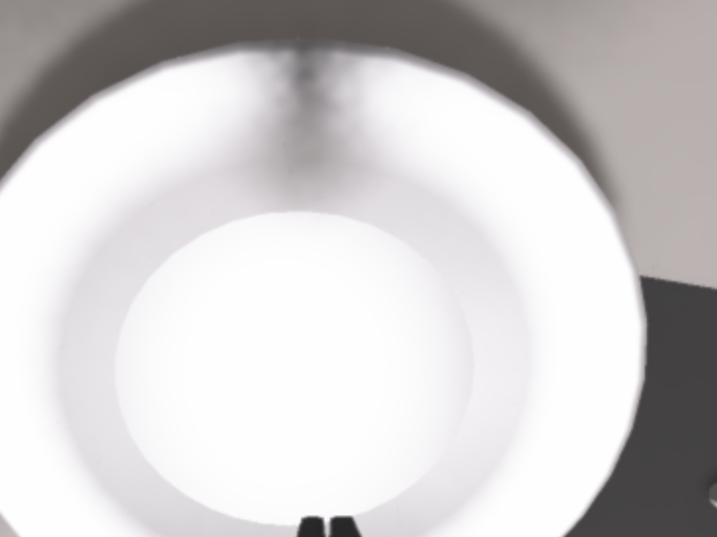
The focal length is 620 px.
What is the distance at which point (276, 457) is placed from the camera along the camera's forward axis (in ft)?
0.682

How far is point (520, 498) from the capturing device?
0.210 meters

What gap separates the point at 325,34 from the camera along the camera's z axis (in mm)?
172

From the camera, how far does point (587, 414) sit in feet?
0.651

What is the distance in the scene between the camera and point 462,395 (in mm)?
208

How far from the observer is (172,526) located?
0.680 ft

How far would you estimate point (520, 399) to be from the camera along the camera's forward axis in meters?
0.205
